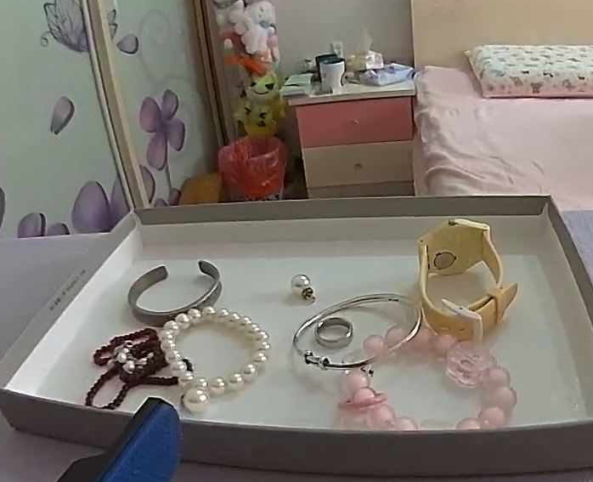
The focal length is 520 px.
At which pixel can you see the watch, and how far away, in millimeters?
(461, 275), 323 millimeters

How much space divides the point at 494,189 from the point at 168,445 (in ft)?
3.578

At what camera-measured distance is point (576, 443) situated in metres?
0.175

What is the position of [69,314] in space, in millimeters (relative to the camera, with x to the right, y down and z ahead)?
(-158, 49, 334)

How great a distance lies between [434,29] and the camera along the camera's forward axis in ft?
6.374

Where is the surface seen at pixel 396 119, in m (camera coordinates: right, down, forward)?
(0.360, -0.451, 1.881)

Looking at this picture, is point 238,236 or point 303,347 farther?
point 238,236

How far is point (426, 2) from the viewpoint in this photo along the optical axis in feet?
6.233

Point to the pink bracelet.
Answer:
(444, 386)

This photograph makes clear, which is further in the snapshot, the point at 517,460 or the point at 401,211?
the point at 401,211

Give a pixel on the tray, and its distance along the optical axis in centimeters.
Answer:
(402, 456), 19.5 centimeters

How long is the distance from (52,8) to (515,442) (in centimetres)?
142.9

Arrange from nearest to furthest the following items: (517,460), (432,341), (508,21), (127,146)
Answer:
(517,460), (432,341), (127,146), (508,21)

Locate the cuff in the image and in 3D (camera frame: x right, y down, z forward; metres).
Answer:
(177, 288), at (-0.086, 0.033, 0.368)

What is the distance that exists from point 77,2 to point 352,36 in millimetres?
1187

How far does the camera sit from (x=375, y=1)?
1996mm

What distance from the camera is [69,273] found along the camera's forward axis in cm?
42.1

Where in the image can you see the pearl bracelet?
(219, 352)

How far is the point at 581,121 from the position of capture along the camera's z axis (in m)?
1.356

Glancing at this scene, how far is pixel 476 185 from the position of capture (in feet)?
3.664

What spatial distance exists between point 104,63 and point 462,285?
140.7 cm

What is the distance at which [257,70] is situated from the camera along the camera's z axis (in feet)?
6.709

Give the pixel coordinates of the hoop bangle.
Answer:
[355,335]
